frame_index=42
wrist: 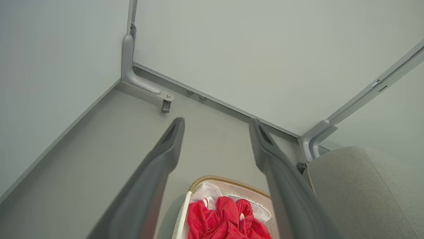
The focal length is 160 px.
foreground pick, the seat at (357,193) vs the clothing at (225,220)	clothing
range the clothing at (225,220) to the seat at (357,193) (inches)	16.5
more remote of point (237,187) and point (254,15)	point (254,15)
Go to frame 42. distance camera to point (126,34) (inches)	19.8
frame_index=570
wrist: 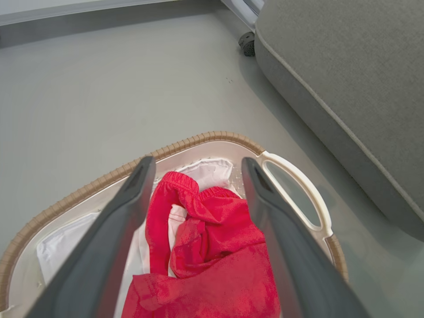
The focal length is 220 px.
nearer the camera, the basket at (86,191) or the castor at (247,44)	basket
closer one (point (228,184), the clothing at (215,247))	clothing at (215,247)
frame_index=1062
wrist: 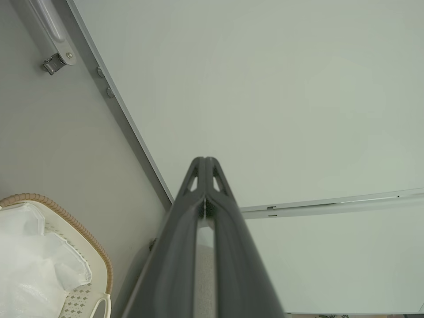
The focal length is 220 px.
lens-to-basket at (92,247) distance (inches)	16.8
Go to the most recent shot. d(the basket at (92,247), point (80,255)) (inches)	1.5
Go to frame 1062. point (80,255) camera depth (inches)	17.1
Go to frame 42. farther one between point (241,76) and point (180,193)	point (241,76)
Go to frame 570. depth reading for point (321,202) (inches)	9.4
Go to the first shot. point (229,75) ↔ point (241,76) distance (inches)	2.0
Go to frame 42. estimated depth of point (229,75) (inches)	27.2
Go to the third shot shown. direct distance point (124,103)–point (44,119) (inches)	9.6
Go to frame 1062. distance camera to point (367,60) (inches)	21.1
